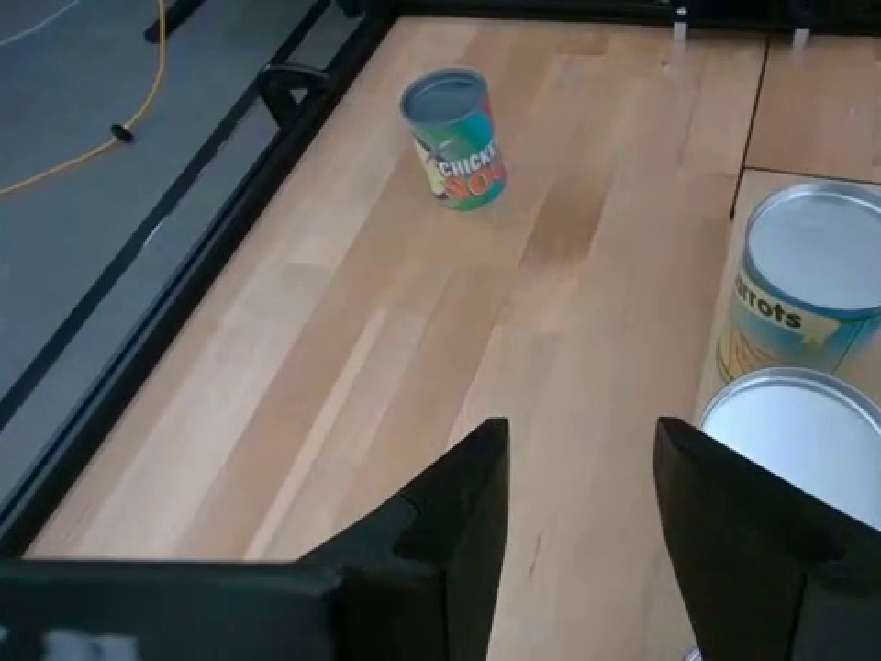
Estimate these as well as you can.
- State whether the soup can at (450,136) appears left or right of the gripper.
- The soup can at (450,136)? left.
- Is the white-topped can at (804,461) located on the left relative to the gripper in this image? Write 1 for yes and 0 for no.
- 0
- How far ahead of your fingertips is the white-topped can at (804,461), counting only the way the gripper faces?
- About 78 millimeters, forward only.
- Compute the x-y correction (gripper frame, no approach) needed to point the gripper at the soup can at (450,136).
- You'd move 64 millimeters left and 45 millimeters up.
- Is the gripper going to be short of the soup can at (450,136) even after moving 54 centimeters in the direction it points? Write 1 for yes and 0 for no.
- 0
